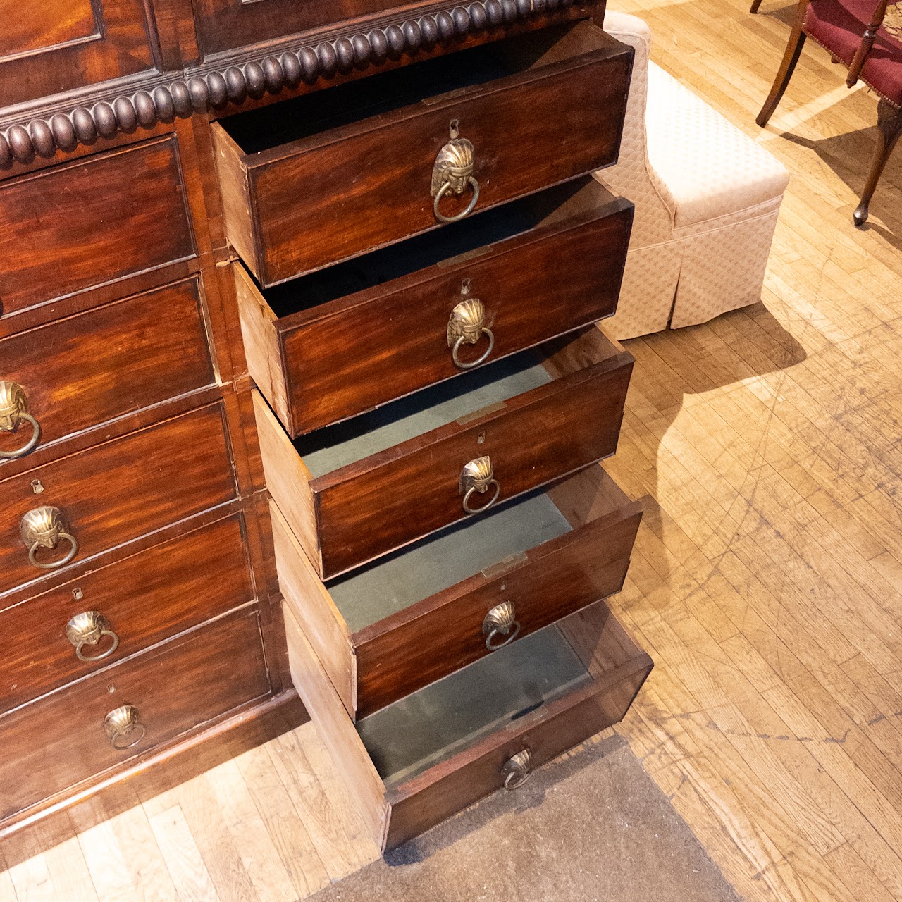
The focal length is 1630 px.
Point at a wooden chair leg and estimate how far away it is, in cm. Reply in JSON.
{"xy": [783, 75], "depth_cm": 468.8}
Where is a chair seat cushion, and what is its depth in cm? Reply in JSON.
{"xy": [705, 155], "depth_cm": 388.2}
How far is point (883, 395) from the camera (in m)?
3.933
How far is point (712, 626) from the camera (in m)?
3.437
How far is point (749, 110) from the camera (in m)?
4.859
